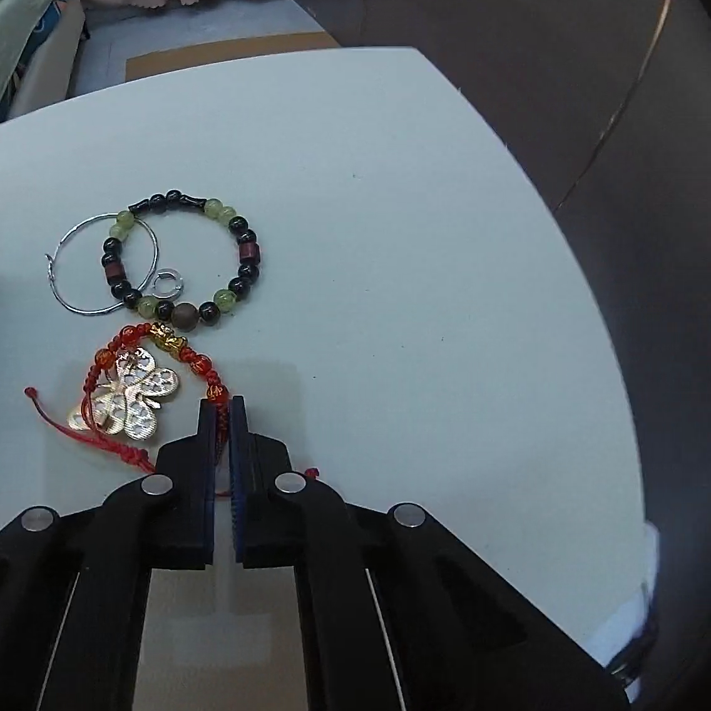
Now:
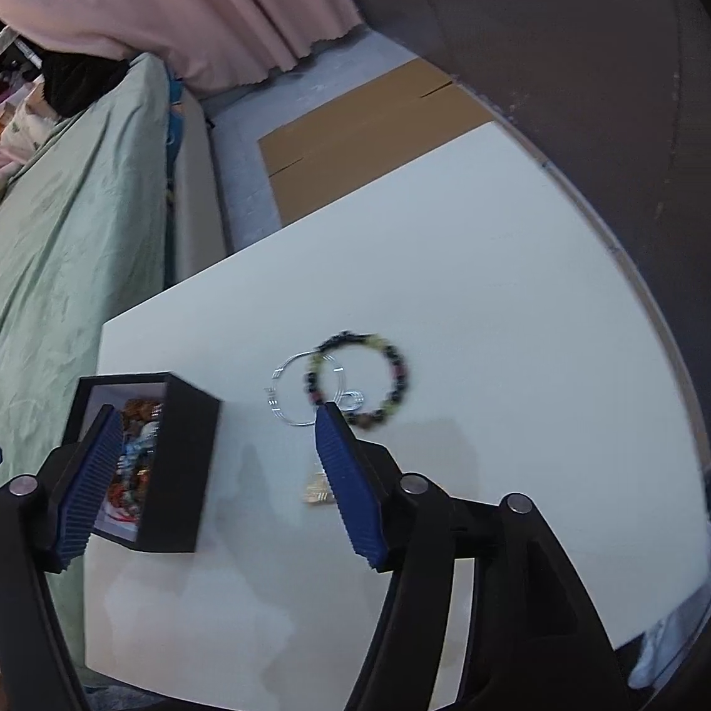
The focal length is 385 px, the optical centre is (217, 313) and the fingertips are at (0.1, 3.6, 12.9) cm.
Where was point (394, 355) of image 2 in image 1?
[243, 230]
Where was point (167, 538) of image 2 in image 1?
out of view
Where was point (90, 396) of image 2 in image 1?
out of view
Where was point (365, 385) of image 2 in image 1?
[192, 267]
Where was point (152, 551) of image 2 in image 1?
out of view
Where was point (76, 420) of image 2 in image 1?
out of view
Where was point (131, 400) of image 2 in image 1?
out of view
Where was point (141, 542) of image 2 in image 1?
out of view
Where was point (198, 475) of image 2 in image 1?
out of view
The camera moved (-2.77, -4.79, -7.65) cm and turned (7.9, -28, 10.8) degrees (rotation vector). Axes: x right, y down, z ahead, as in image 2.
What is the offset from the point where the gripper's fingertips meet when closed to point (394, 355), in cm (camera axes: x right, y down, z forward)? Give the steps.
Match in image 1: (243, 230)
Lens distortion: significant, but it mostly cancels in the depth
Corrected for the turn = (243, 230) rotated by (-7.9, 28, -10.8) degrees = (437, 253)
Shift in y = 253 - 355 = -102 px
Pixels from centre = 253 - 313 = -60 px
Depth = (focal length * move down - pixels from centre * move ahead) / shift = (385 * (-4.79) - (-60) * (-7.65)) / (-102) = (-1844.15 - 459) / (-102) = -2303.15 / (-102) = 22.6 cm
Right of the camera ≈ 11.2 cm
Down from the camera ≈ 2.7 cm
Offset = (right, down, depth) - fingertips = (11.2, 2.7, 22.6) - (0.1, 3.6, 12.9) = (11.1, -0.9, 9.7) cm
If I closed now, would that point be between the fingertips? no
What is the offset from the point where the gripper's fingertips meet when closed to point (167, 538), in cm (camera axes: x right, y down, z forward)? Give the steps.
Match in image 1: out of view, so can't triangulate
Estimated depth ≈ 21.3 cm
Right of the camera ≈ -3.2 cm
Down from the camera ≈ 14.3 cm
Offset = (right, down, depth) - fingertips = (-3.2, 14.3, 21.3) - (0.1, 3.6, 12.9) = (-3.3, 10.7, 8.4) cm
If I closed now, would that point be between the fingertips? no
